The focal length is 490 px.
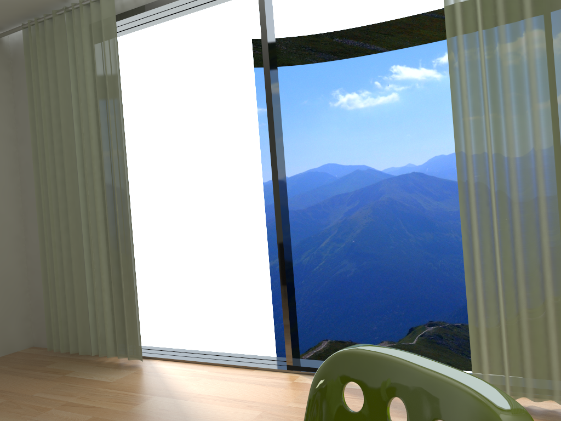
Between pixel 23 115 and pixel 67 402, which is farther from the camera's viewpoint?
pixel 23 115

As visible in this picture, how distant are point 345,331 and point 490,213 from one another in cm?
716

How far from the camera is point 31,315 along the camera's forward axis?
409 cm

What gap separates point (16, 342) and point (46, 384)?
1.12m

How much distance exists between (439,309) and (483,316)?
6.62 m

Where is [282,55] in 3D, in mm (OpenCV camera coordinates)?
(36, -2931, 9168)

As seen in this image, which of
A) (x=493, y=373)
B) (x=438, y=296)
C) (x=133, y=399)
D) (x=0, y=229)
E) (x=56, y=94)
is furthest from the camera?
(x=438, y=296)

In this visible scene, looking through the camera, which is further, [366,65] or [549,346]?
[366,65]

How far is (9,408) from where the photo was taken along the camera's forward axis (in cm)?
272

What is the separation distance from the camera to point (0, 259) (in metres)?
3.90

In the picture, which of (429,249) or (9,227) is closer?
(9,227)

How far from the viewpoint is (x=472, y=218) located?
2.34 metres

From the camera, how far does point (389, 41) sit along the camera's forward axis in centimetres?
874

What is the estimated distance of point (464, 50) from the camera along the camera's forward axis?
2.29m

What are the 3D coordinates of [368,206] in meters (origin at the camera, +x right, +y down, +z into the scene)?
(1.63, -0.07, 8.95)

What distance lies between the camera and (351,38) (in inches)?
353

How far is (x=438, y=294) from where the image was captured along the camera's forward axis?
8545mm

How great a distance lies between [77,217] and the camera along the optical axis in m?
3.60

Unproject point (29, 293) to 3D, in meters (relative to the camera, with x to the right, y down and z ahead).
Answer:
(-2.12, 0.70, 4.10)

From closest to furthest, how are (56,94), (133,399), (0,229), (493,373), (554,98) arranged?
(554,98), (493,373), (133,399), (56,94), (0,229)

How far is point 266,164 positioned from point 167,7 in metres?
5.84

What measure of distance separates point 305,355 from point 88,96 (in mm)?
6977

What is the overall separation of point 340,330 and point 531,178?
7.31 m
